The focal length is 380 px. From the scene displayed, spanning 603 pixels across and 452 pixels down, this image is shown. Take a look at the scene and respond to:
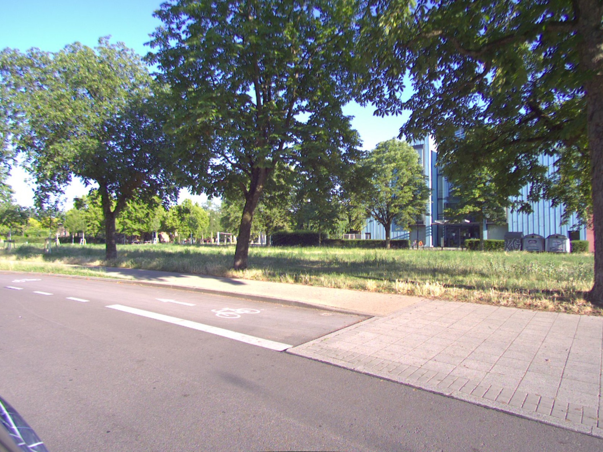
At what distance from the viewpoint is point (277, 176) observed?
1504 cm

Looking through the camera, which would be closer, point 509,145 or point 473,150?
point 509,145

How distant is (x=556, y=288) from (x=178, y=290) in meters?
8.86

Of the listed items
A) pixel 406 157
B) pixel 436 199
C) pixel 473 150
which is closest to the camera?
pixel 473 150

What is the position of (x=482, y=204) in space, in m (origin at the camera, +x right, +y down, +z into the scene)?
(14.93, -1.72, 30.88)

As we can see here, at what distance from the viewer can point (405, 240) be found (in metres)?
41.8

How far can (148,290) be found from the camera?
10196 mm

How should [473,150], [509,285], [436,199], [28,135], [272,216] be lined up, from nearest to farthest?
[509,285]
[473,150]
[28,135]
[272,216]
[436,199]

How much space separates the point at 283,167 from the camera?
47.1 ft

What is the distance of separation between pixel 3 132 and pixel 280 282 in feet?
45.4

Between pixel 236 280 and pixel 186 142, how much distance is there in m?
4.96

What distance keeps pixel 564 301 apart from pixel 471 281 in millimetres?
2759

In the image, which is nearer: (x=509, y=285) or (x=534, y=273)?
(x=509, y=285)

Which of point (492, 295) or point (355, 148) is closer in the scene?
point (492, 295)

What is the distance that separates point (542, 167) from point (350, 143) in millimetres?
6104

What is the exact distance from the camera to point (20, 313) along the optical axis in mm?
7331

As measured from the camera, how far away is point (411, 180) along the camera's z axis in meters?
34.9

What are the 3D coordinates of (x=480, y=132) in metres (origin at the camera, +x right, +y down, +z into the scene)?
(4.72, -2.41, 9.88)

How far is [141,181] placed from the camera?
59.3 ft

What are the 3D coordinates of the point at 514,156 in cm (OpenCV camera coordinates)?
(673, -215, 1186)

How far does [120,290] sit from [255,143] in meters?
5.36

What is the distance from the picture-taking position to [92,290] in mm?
10233

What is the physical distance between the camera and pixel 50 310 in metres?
7.51
